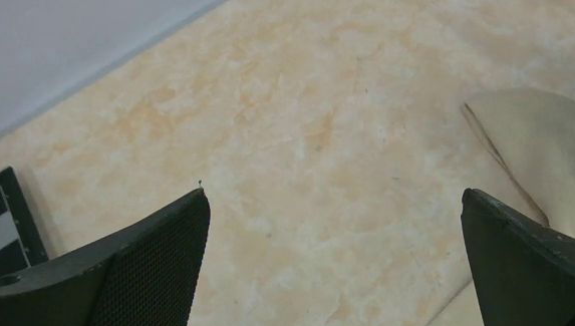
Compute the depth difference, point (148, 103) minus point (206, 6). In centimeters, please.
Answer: -8.0 centimeters
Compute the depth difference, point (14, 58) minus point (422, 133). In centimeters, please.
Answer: 8.3 centimeters
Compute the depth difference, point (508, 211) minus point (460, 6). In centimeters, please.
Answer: -38.6 centimeters
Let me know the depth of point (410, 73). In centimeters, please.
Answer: 46.5 centimeters
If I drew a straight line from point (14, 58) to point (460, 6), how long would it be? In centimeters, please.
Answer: 51.7 centimeters
